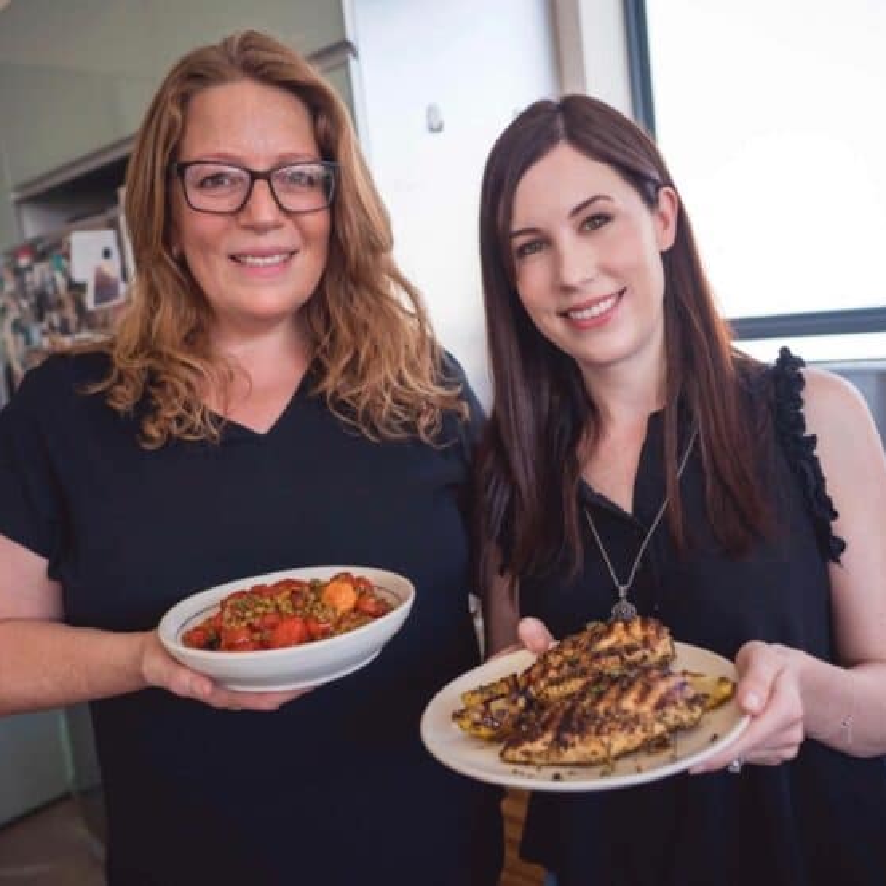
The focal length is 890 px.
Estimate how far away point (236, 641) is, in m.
0.86
